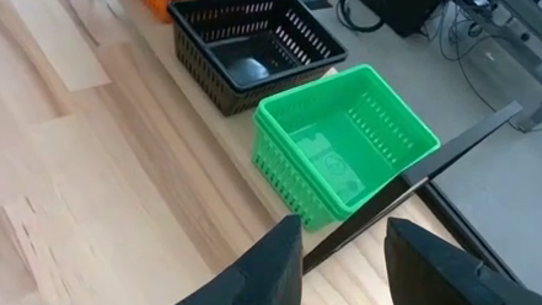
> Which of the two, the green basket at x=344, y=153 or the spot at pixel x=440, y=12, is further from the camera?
the spot at pixel x=440, y=12
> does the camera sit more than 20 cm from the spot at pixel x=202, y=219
yes
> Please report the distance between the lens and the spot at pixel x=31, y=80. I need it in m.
~0.396 m
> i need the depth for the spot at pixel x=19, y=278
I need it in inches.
~11.7 in
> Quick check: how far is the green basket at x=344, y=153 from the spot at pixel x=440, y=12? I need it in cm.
~293.7 cm
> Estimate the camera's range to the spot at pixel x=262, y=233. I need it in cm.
~38.4 cm
